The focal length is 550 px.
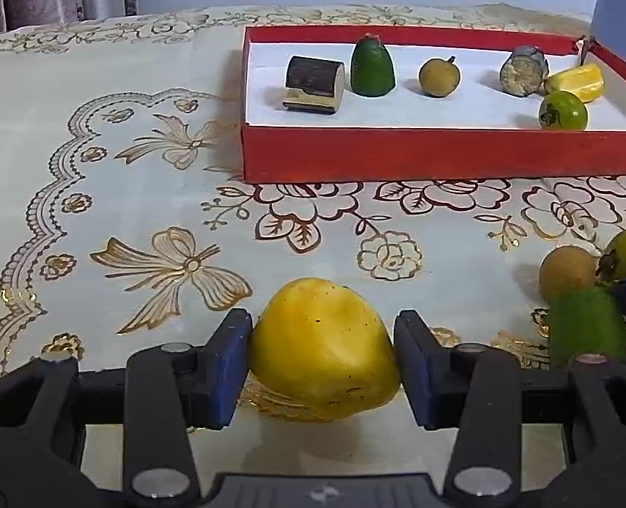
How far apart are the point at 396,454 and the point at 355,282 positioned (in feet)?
0.281

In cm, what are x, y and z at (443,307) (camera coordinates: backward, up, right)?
(-22.8, -2.3, 5.5)

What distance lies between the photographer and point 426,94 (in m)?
0.387

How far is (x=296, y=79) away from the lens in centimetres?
33.9

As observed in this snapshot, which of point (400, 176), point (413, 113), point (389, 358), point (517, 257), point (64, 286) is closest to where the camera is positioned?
point (389, 358)

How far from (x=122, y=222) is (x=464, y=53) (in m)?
0.324

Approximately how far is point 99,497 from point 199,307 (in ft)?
0.537

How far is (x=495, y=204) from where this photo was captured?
28.3cm

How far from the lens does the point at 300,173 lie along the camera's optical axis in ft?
0.942

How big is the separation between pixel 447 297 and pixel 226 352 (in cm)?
13.5

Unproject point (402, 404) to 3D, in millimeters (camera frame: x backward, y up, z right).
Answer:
(-189, -54, 31)

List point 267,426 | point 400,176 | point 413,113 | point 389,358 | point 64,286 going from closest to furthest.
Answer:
point 389,358, point 267,426, point 64,286, point 400,176, point 413,113

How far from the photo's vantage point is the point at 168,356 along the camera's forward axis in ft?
0.335

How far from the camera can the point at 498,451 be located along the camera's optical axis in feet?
0.226

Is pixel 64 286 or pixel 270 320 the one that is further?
pixel 64 286

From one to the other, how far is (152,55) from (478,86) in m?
0.275

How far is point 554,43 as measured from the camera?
0.439m

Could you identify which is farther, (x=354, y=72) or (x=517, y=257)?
(x=354, y=72)

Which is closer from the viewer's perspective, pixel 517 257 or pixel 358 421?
pixel 358 421

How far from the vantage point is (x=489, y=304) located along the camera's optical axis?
0.750 ft

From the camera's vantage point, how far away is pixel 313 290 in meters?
0.148

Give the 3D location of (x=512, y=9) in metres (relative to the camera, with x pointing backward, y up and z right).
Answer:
(-0.633, 0.315, 0.262)

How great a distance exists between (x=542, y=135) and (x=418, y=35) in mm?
189
